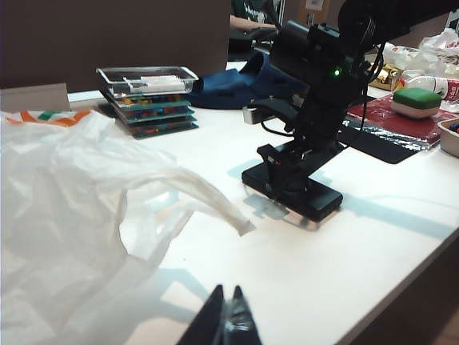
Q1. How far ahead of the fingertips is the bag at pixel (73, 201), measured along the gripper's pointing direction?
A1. That'd be 14.1 cm.

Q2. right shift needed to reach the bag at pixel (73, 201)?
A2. No.

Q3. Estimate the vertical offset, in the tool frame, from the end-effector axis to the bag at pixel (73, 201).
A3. Shift 7.3 cm down.

